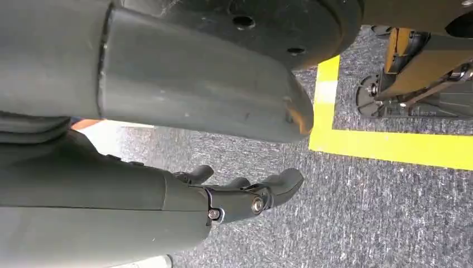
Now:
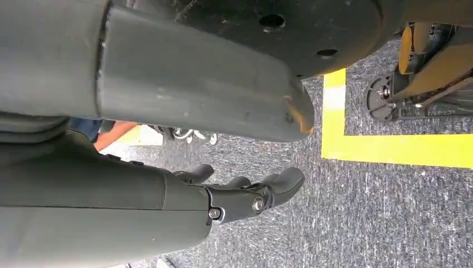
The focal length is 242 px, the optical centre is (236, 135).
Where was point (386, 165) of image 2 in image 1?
[368, 160]
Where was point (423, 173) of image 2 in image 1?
[402, 169]
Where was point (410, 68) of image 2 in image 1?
[393, 68]
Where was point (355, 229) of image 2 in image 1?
[334, 218]
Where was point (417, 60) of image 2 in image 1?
[399, 61]
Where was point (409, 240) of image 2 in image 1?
[383, 231]
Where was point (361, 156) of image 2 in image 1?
[346, 150]
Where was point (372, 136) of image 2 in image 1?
[358, 131]
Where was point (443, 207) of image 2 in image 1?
[416, 202]
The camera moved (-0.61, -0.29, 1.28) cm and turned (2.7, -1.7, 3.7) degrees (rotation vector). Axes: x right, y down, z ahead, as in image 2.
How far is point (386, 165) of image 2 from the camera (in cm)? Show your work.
Same point in image 1: (368, 160)
Lens distortion: small
With the camera's turn undone = (368, 160) rotated by (-2.7, 1.7, -3.7) degrees = (380, 163)
Parallax in x = 380 − 386 = -6 px, too small to triangulate
Depth ≈ 54.2 cm
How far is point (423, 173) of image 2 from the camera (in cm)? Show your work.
Same point in image 1: (402, 169)
Lens distortion: small
With the camera's turn undone = (402, 169) rotated by (-2.7, 1.7, -3.7) degrees = (416, 170)
Parallax in x = 416 − 423 = -7 px, too small to triangulate
Depth ≈ 48.9 cm
